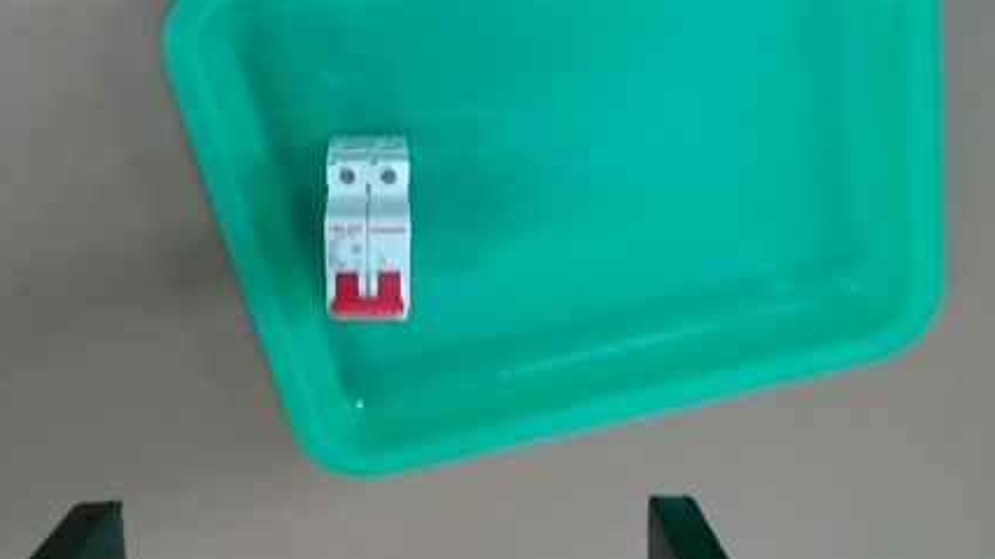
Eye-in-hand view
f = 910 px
Q1. Is the green tray at [655, 78] less than 50 cm from the gripper's fingertips?
A1. Yes.

